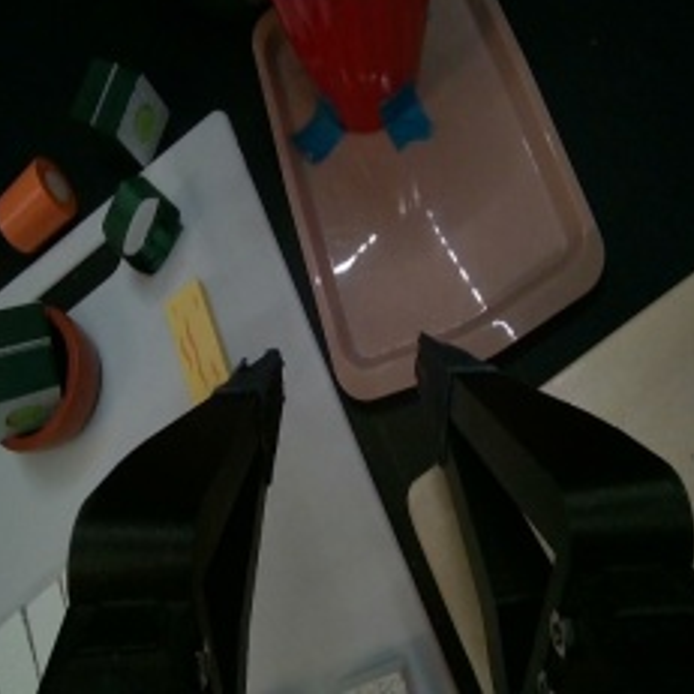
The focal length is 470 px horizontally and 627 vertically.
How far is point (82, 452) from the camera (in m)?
0.297
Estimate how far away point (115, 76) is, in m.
0.316
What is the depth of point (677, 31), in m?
0.259
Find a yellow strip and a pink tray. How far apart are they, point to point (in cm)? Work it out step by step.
Yellow strip: pixel (193, 331), depth: about 28.4 cm
Pink tray: pixel (467, 229), depth: about 26.4 cm
Difference across the image: about 16.5 cm
Depth difference = 28.4 - 26.4 = 2.0 cm
Total distance = sqrt(difference across the image^2 + depth difference^2) = sqrt(16.5^2 + 2.0^2) = 16.6 cm
